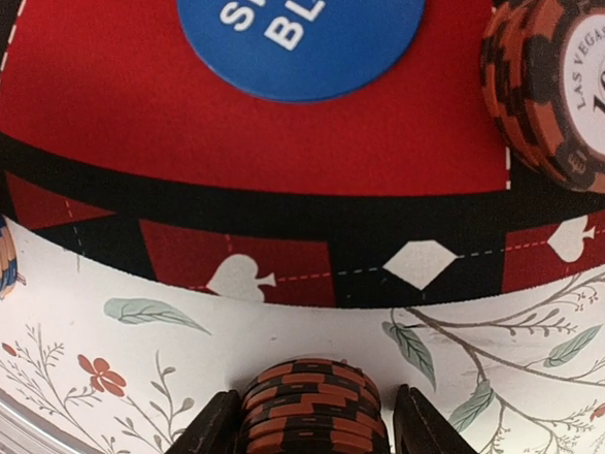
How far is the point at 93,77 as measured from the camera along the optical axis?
65 millimetres

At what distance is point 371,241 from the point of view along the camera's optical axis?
7.4 centimetres

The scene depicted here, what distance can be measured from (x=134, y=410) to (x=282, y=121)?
107mm

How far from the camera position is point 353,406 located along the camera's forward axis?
0.250ft

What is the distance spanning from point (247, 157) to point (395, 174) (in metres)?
0.03

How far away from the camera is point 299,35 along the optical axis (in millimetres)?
58

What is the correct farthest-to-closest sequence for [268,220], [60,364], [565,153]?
1. [60,364]
2. [268,220]
3. [565,153]

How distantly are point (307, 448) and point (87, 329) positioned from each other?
7.4cm

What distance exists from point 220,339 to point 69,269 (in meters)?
0.05

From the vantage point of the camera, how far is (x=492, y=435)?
0.329 ft

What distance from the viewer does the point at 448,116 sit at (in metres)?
0.06

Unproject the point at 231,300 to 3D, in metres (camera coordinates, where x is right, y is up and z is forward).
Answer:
(-0.017, -0.018, 0.084)

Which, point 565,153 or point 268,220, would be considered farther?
point 268,220

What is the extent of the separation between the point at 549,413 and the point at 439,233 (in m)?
0.10

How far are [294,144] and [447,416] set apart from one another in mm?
95

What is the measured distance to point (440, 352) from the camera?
0.09 m

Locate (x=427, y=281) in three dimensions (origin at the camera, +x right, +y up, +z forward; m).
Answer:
(0.029, -0.012, 0.077)

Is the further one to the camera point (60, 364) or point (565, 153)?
point (60, 364)

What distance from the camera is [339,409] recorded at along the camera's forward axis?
2.91 inches

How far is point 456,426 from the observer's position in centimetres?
9.8

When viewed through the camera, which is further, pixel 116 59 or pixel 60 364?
pixel 60 364

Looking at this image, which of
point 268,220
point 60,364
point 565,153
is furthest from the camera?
point 60,364

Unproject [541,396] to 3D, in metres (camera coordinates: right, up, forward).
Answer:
(0.083, -0.060, 0.093)
